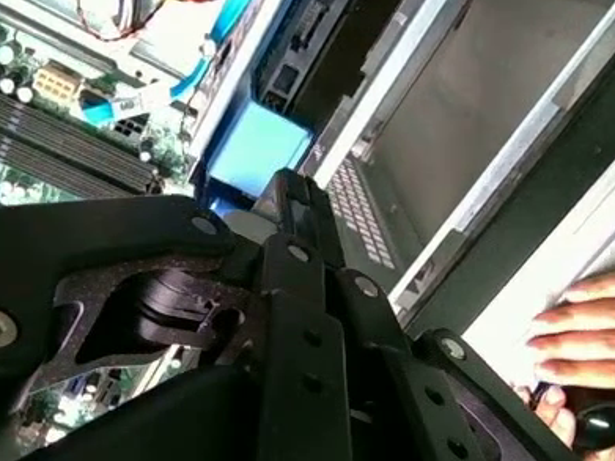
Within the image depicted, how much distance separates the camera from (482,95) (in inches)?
10.32

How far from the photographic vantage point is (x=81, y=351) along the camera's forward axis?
100 millimetres

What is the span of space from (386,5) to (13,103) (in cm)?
21.5

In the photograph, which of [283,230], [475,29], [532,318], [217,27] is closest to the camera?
[283,230]

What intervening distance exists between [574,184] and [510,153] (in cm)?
2.0

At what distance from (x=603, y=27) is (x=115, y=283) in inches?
5.74

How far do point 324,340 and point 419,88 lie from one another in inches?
10.32

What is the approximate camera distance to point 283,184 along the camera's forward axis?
155 mm

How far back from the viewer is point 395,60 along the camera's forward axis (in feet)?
0.605

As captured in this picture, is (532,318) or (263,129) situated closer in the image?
(263,129)

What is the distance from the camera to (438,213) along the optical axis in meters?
0.249

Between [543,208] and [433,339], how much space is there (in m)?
0.085

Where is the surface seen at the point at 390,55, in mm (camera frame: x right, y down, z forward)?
(24, -50, 184)

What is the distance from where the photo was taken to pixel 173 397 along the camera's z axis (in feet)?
0.259

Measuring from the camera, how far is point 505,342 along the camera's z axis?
1.444ft

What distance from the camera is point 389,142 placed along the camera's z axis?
33.8 centimetres

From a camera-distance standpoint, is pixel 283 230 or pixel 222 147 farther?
pixel 222 147

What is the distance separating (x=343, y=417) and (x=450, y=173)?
189 mm

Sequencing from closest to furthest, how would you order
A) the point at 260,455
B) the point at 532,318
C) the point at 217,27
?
1. the point at 260,455
2. the point at 217,27
3. the point at 532,318

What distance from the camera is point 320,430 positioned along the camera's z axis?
0.250 feet

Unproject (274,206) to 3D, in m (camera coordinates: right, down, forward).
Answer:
(-0.008, -0.006, 0.151)

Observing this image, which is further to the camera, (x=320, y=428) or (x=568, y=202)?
(x=568, y=202)

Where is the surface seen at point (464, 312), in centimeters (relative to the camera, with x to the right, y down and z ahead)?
(5.1, 2.7, 20.5)
